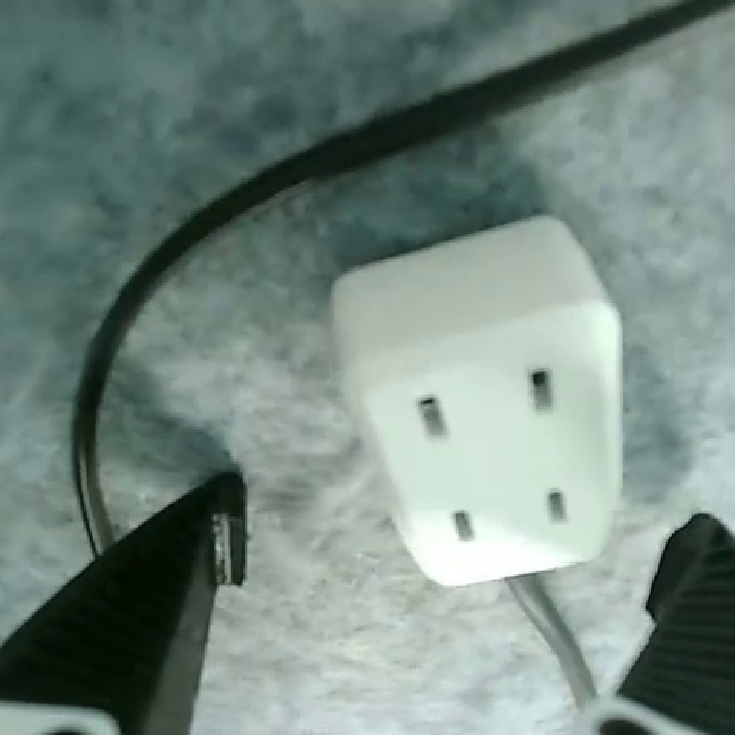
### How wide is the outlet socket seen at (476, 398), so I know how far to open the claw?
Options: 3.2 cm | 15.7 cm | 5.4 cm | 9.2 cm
3.2 cm

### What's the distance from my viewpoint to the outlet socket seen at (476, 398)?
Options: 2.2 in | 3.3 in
3.3 in

